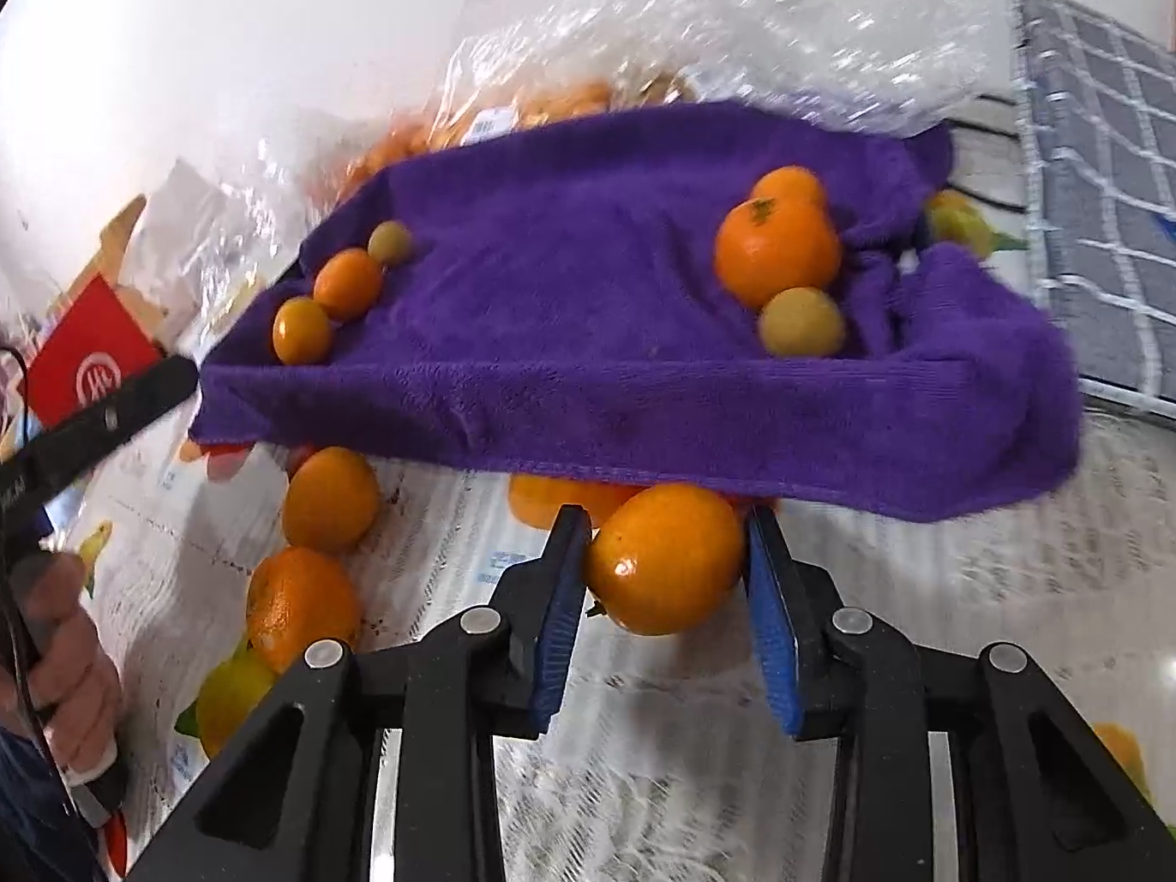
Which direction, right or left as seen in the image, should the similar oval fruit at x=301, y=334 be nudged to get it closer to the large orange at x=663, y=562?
right
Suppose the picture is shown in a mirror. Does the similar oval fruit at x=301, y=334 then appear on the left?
no
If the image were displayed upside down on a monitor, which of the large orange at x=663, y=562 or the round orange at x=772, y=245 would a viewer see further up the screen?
the large orange
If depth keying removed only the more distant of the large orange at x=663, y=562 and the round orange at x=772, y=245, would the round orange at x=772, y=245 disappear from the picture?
yes
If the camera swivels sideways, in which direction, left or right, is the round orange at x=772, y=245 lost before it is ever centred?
left
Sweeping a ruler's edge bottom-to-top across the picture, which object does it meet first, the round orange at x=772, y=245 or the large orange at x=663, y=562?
the large orange
